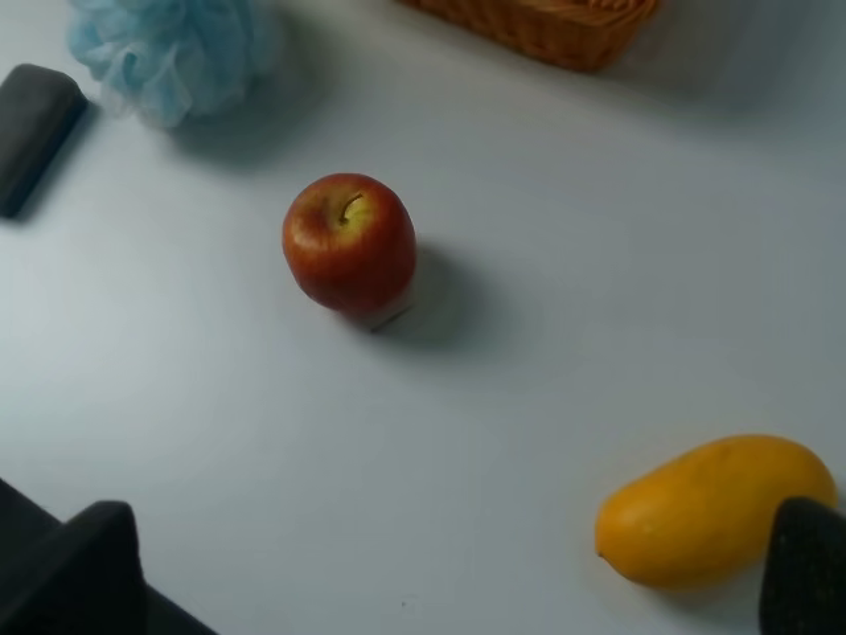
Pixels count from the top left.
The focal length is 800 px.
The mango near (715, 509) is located 28.7 cm from the end effector's fingertips.
